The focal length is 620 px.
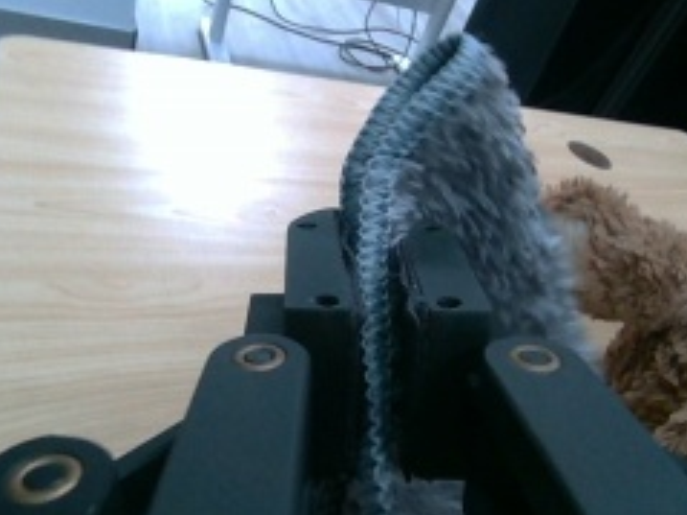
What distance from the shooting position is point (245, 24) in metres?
2.187

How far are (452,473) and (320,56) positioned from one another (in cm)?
223.5

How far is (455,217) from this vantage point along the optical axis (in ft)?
0.378

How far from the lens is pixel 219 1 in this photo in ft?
6.216

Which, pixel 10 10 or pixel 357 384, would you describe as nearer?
pixel 357 384

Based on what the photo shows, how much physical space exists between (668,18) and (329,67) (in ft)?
3.376

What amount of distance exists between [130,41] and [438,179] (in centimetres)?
189.4

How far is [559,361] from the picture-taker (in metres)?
0.076

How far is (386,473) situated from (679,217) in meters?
0.617

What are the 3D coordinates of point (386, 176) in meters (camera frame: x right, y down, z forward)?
(0.007, -0.014, 0.106)

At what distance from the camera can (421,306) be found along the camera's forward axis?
0.275 ft

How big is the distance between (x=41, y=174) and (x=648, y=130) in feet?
2.290

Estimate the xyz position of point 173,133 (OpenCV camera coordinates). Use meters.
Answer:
(-0.118, -0.086, 0.429)

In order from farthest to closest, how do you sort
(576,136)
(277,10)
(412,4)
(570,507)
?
(277,10)
(412,4)
(576,136)
(570,507)

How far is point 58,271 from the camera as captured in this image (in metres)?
0.306

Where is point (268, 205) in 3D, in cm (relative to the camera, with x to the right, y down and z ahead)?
(-4.9, -3.4, 40.6)

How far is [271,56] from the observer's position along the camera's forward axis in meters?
2.077

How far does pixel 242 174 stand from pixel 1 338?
198 mm

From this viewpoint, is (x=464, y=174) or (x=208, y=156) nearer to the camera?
(x=464, y=174)

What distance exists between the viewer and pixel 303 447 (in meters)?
0.061

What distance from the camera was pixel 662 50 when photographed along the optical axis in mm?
1623

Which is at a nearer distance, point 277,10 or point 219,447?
point 219,447

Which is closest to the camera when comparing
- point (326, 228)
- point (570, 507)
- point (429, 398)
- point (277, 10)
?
point (570, 507)
